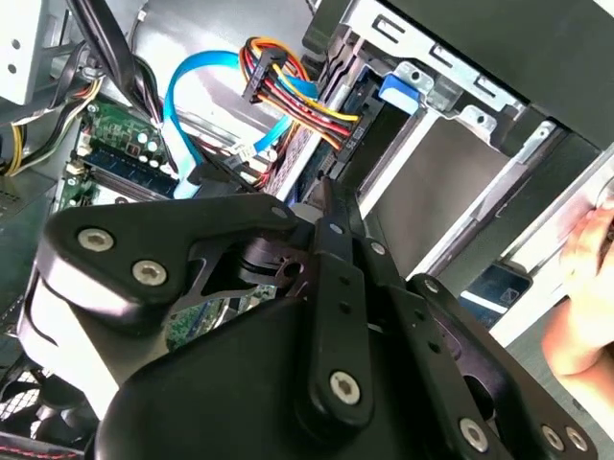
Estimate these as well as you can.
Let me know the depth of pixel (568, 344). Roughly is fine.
48 centimeters

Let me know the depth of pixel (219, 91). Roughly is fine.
31 centimeters

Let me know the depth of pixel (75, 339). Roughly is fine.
7 centimeters

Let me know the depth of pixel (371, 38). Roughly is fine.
14 centimeters

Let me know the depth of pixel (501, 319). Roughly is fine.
44 centimeters

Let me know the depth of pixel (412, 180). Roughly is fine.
29 centimeters

